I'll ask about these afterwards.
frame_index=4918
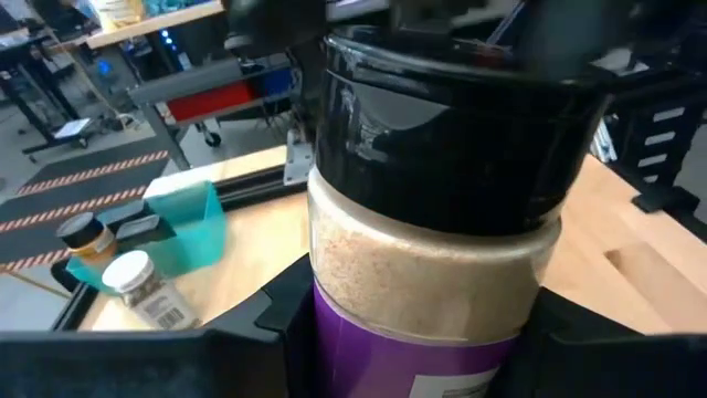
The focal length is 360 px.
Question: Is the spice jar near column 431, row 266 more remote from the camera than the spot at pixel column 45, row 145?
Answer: no

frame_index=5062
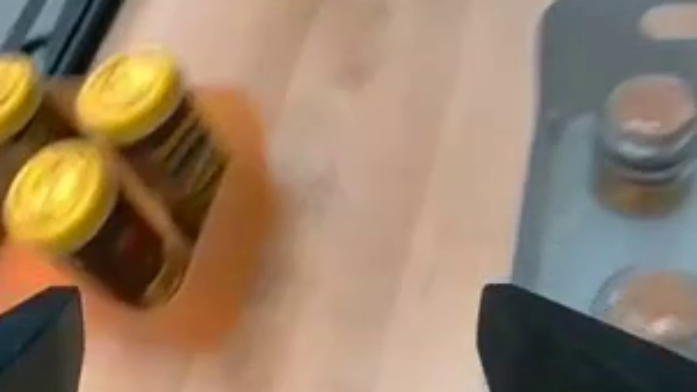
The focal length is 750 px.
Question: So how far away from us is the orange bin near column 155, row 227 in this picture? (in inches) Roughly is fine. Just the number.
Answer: 14

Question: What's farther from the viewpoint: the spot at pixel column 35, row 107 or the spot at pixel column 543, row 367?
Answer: spot at pixel column 35, row 107

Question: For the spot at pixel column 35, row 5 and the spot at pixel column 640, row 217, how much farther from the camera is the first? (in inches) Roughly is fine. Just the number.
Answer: 63

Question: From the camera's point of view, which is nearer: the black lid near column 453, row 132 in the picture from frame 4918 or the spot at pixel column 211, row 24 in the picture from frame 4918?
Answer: black lid near column 453, row 132 in the picture from frame 4918

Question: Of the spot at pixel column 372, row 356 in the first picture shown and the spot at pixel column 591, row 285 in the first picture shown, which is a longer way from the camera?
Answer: spot at pixel column 591, row 285 in the first picture shown

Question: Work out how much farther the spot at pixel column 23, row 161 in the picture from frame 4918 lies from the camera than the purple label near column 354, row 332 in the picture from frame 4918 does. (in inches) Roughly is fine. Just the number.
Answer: 136

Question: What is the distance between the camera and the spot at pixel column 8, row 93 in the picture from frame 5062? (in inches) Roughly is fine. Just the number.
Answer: 14

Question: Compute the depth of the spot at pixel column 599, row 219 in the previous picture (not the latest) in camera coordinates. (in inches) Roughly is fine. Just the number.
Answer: 16

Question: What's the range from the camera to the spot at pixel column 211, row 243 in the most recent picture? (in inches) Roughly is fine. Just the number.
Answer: 13

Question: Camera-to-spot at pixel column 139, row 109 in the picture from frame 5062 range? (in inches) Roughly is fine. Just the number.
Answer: 12

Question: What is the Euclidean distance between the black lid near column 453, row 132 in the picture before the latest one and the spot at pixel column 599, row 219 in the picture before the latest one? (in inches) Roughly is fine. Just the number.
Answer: 17

